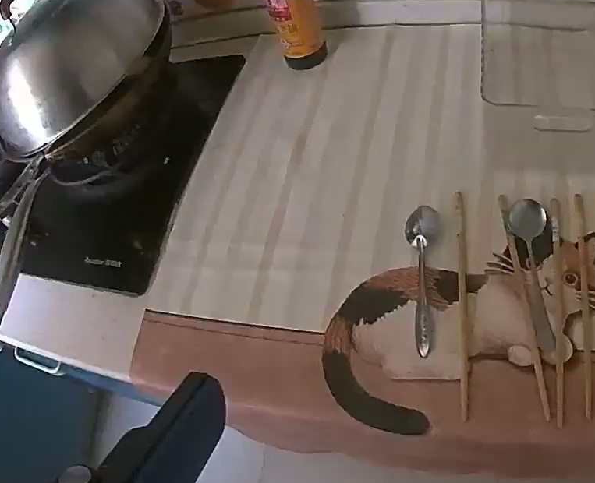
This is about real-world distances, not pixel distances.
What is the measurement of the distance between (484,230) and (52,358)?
0.54 metres

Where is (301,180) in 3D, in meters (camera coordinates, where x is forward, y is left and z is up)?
(0.543, -0.004, 0.069)

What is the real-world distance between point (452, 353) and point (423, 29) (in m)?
0.47

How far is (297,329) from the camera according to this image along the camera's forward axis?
0.46 m

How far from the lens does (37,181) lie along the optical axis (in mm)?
492

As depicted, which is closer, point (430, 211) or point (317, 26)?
point (430, 211)

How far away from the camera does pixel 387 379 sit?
404 millimetres

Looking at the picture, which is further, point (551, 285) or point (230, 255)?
point (230, 255)

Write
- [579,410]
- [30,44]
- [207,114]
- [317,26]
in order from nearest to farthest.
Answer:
1. [579,410]
2. [30,44]
3. [317,26]
4. [207,114]

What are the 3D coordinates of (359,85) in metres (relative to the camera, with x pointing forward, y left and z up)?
(0.595, -0.075, 0.204)

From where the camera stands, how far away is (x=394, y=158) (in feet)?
1.70

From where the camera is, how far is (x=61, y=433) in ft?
3.90

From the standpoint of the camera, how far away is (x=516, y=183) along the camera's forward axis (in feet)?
1.50

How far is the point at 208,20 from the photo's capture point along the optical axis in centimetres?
73.2

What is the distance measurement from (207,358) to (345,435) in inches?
6.14

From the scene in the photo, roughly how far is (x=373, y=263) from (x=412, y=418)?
6.17 inches

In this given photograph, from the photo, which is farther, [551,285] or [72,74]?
[72,74]

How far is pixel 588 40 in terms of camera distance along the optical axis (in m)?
0.53

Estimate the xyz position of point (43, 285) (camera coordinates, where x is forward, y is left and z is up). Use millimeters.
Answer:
(602, 363, -60)

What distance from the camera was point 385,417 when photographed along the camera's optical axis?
0.39 metres

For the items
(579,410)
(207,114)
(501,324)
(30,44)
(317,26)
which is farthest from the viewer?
(207,114)

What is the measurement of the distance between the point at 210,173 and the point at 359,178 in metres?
0.20

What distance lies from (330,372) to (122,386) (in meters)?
0.27
